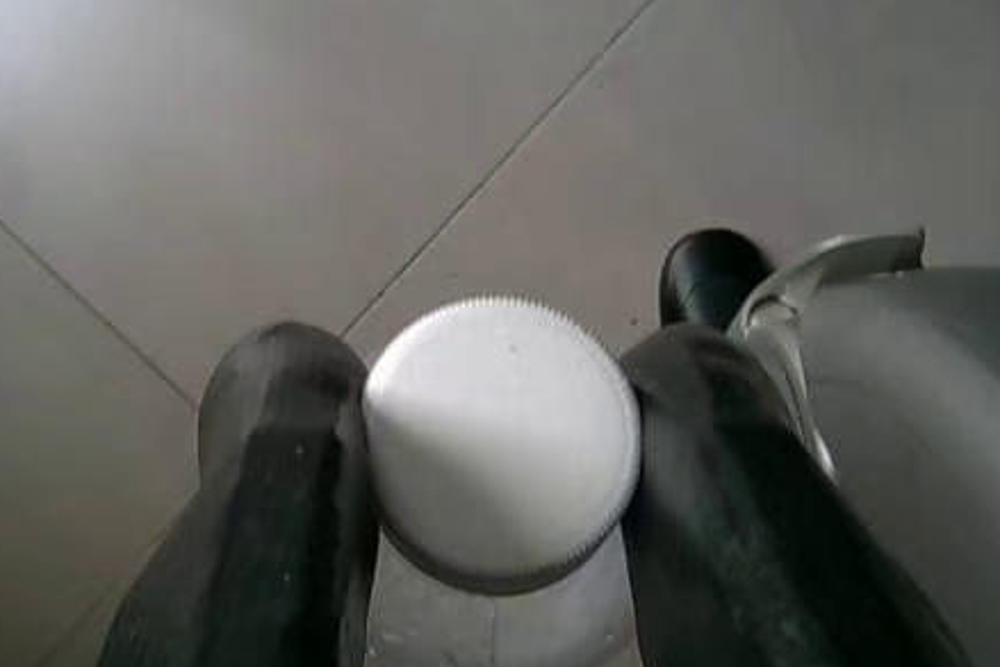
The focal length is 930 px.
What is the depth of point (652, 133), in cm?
61.3
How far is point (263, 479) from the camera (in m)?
0.068
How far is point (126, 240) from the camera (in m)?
0.675
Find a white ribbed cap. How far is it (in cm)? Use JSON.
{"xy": [500, 413], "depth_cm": 8.6}
